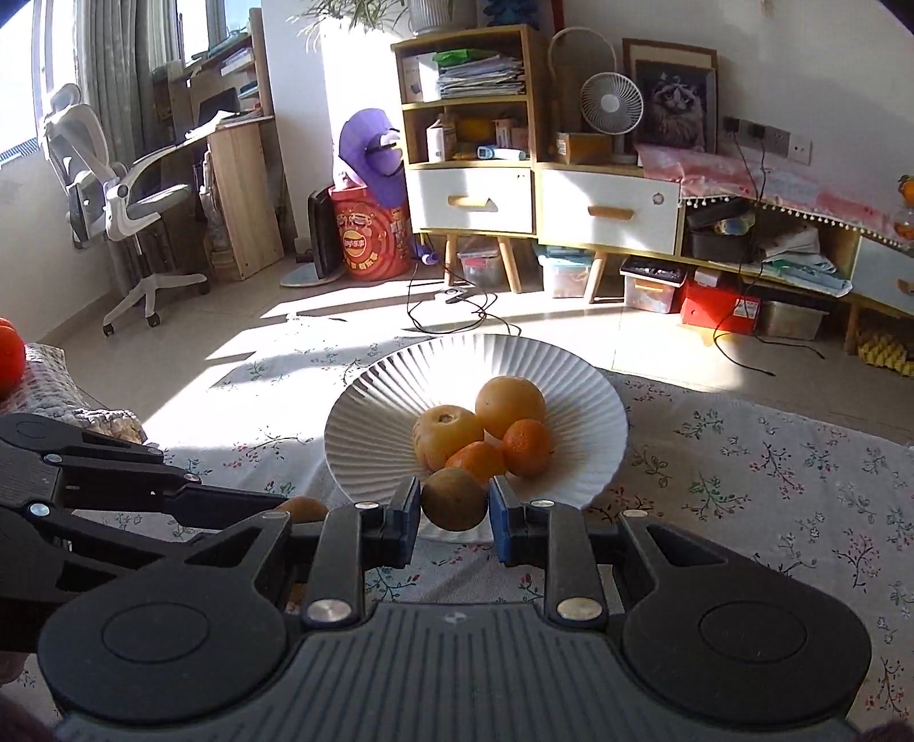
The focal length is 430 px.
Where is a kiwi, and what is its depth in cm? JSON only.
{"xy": [455, 503], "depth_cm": 13.4}
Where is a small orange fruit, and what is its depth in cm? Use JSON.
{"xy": [528, 449], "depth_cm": 25.3}
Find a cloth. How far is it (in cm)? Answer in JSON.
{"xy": [792, 524], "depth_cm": 21.7}
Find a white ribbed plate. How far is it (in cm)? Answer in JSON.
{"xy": [369, 423], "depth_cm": 30.9}
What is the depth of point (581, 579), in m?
0.066
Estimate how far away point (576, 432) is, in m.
0.287
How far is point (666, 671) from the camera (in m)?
0.038
